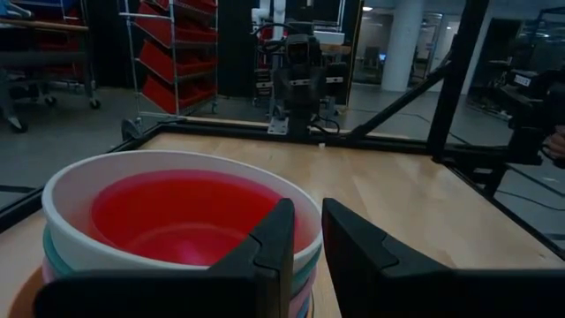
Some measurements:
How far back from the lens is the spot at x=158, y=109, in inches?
125.7 in.
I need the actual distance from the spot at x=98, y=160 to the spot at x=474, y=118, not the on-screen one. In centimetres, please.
598.9 cm.
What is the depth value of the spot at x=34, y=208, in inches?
15.2 in.
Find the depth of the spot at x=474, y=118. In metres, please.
4.997 m.
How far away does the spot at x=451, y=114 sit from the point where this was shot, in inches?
27.9 in.
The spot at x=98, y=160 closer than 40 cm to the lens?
Yes.
